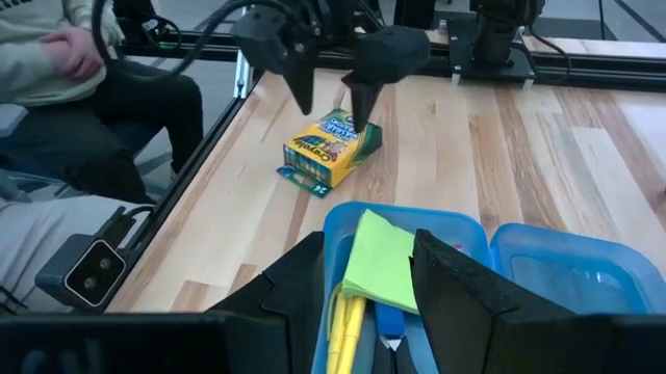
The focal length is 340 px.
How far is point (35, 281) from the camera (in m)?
0.246
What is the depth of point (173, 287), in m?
0.297
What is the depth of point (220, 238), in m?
0.333
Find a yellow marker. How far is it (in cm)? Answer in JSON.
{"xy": [352, 330], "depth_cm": 25.5}
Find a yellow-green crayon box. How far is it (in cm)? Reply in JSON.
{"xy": [327, 150], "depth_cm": 36.8}
